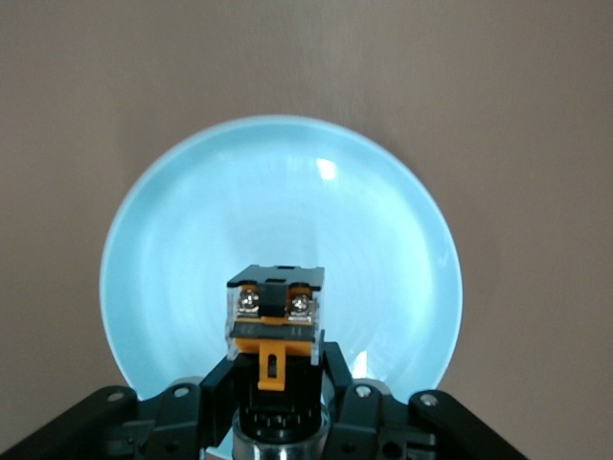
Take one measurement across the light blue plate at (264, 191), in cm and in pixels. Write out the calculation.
Real size ≈ 17.8 cm
Edges: (104, 256), (457, 259)
Apparent size = √((457 - 104)² + (259 - 256)²) = 353 px
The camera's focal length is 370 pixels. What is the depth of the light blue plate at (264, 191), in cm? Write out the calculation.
Distance from the camera = focal length × real size / apparent size = 370 × 17.8 / 353 = 18.7 cm
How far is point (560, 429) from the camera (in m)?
0.21
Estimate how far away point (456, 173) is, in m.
0.20
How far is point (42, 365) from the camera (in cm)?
21.6
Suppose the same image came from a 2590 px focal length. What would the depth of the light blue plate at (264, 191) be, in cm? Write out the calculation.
Distance from the camera = focal length × real size / apparent size = 2590 × 17.8 / 353 = 130.6 cm
